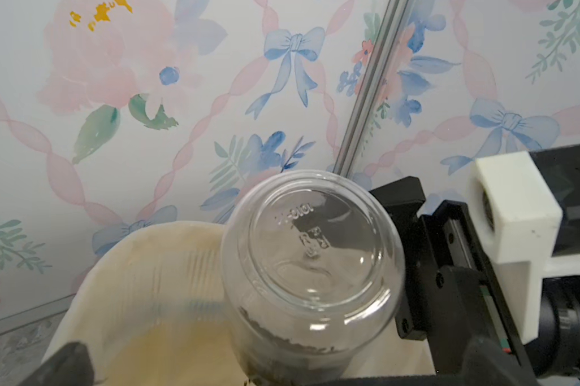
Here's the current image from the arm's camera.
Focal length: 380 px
In the gripper's forward direction, the gap from the tips to the bin at pixel <148, 266> measures 17.4 cm.
Relative to the gripper, the bin at pixel <148, 266> is on the left.
Measured against the claw, the jar at pixel <311, 260> lies right.
